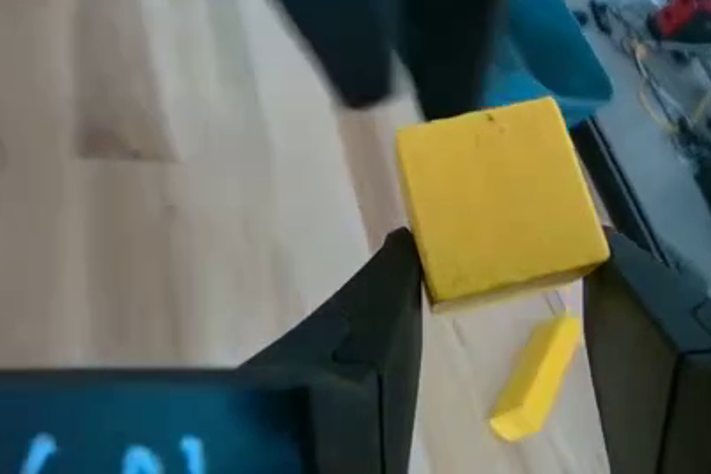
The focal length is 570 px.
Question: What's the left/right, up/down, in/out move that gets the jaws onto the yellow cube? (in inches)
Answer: Right 0.0 in, then up 0.7 in, then back 0.4 in

